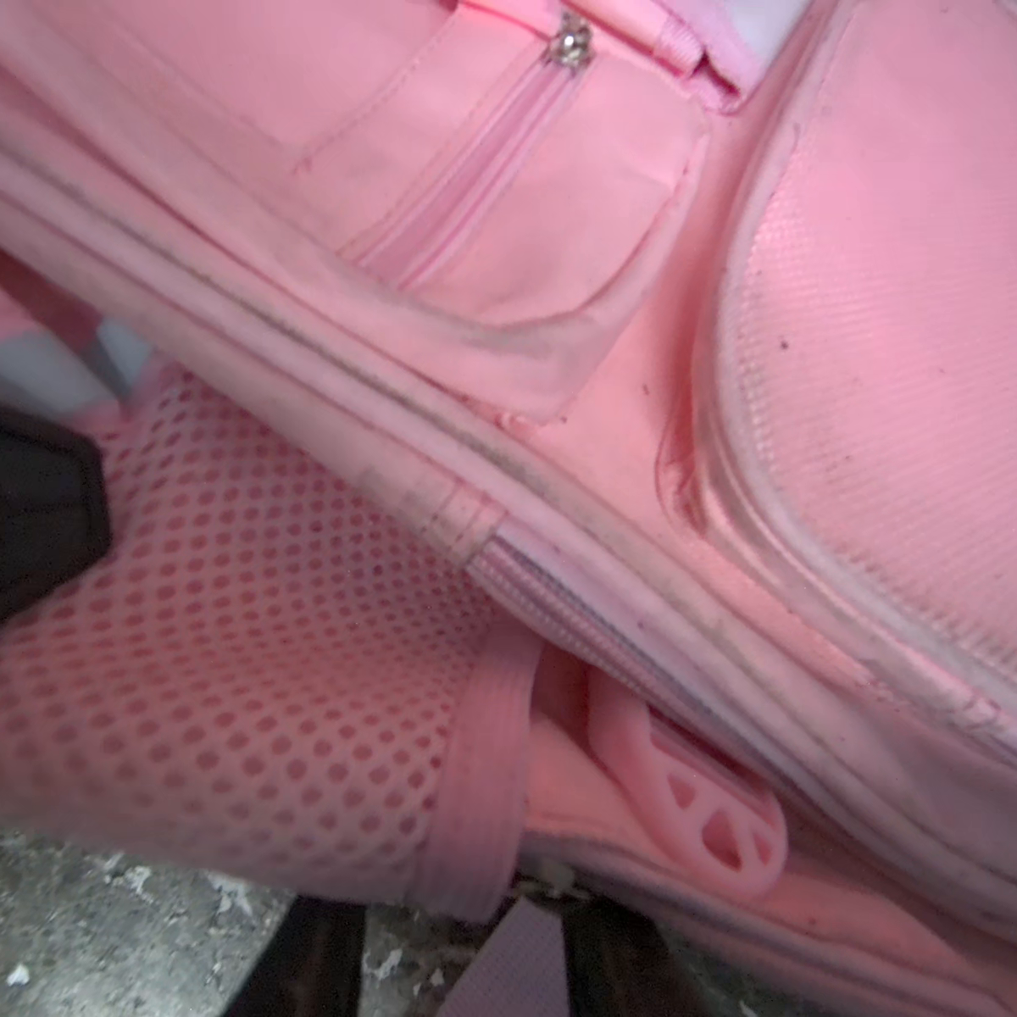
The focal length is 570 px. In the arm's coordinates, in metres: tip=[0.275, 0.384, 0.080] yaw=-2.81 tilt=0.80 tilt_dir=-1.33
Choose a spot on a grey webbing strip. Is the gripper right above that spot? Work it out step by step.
Grey webbing strip: pixel (524, 960)
Spot straight below the gripper: (452, 853)
Error right in the picture ≈ 0.025 m
Error up in the picture ≈ -0.035 m
Picture right, in the arm's axes = (cos(yaw), sin(yaw)) = (cos(-2.81), sin(-2.81)) = (-0.946, -0.326)
Picture up, in the arm's axes = (-sin(yaw), cos(yaw)) = (0.326, -0.946)
Move = error right × picture right + error up × picture up = 0.025 × (-0.946, -0.326) + (-0.035) × (0.326, -0.946) = (-0.035, 0.025) m
Target = tip + move = (0.275, 0.384) + (-0.035, 0.025) = (0.240, 0.409) m
Length of the move = √((-0.035)² + 0.025²) = 0.043 m
Lined up (within 0.02 m)? 0.043 ≥ 0.02, so no
